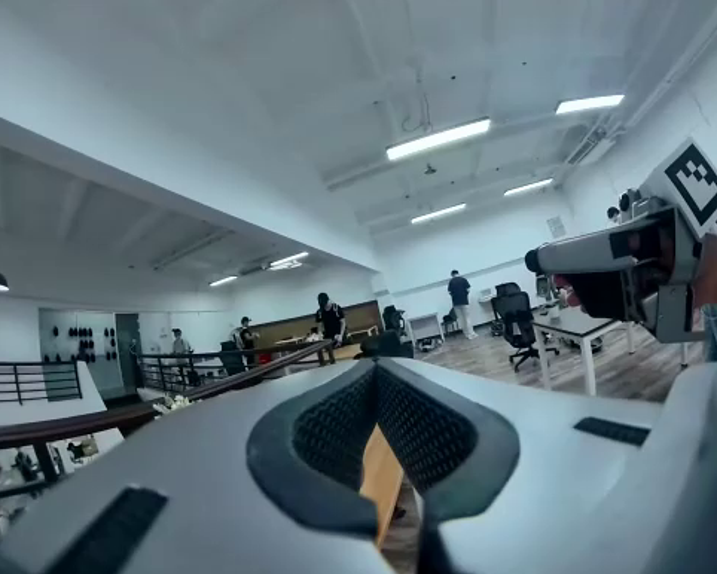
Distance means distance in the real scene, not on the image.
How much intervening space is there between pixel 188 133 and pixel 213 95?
0.60 metres

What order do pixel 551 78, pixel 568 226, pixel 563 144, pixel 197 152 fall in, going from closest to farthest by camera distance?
pixel 197 152 → pixel 551 78 → pixel 563 144 → pixel 568 226

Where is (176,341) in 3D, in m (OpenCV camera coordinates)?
(-4.580, 1.497, 4.895)

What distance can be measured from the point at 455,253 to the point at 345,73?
15.709ft

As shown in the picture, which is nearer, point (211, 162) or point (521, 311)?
point (211, 162)

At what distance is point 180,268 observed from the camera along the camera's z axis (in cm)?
539.8

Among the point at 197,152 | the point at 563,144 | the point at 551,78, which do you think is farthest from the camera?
the point at 563,144

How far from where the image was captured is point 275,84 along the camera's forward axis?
1.76 m

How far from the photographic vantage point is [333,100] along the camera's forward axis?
213.1 cm

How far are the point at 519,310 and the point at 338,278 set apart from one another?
4.32m

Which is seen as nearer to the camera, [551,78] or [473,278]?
[551,78]

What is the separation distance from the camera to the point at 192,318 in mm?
5392

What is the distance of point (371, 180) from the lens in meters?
3.90

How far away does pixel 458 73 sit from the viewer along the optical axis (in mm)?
1876

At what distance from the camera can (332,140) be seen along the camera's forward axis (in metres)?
2.78

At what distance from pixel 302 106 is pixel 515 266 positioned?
5837 mm

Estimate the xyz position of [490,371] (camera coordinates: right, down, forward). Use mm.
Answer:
(1868, 1265, 2925)

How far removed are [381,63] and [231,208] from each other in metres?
2.19

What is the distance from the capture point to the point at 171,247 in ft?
14.35

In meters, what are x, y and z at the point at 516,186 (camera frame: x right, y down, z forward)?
(3.911, -2.378, 4.447)

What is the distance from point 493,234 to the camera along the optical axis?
5.21 metres

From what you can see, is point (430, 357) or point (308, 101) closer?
point (308, 101)

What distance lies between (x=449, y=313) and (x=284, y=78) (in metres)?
5.61
